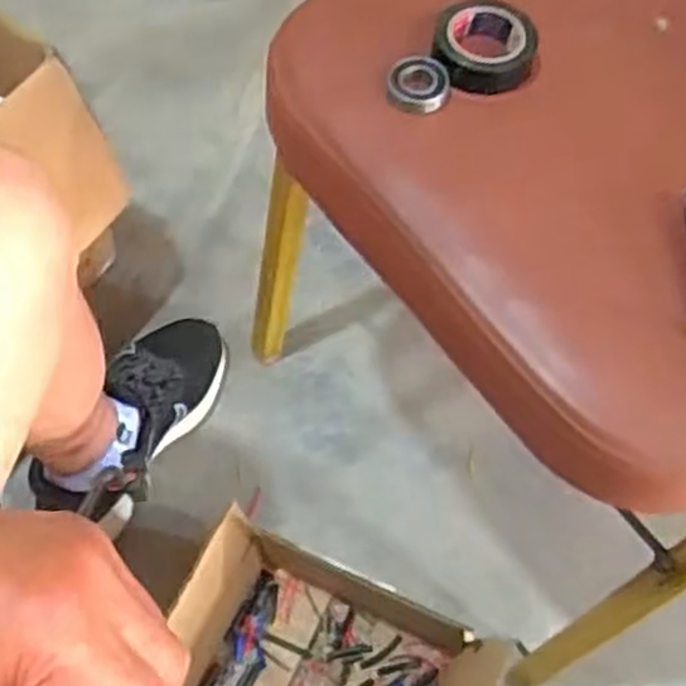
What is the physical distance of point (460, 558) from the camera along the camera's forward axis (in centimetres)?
83.3

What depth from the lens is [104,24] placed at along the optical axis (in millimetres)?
1122

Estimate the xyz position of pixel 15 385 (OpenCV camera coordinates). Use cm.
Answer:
(-17.8, 2.3, 48.1)

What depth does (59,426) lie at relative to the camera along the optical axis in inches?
23.10

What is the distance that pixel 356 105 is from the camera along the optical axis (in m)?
0.516

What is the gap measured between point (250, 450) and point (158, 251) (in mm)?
246

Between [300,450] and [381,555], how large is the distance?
0.129 meters

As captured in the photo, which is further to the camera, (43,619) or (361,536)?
(361,536)

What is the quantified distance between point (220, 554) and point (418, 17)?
41.2 cm

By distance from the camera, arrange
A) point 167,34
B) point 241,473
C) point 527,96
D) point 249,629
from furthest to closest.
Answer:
1. point 167,34
2. point 241,473
3. point 249,629
4. point 527,96

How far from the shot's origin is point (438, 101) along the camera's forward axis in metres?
0.512

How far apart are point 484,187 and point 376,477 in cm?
42.2

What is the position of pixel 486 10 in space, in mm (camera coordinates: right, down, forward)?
(81, -191, 536)

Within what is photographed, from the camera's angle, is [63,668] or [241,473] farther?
[241,473]

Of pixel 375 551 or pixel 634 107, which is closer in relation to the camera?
pixel 634 107

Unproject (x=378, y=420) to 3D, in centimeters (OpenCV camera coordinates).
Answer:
(3.5, 7.7, 90.4)

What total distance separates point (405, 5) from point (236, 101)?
0.596 meters

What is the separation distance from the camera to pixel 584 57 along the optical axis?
1.808 feet

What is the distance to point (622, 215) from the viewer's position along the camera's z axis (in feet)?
1.685

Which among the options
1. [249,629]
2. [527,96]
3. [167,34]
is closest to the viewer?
[527,96]

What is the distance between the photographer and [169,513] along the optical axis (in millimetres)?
847

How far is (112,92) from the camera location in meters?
1.087

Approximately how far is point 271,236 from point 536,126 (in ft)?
1.265
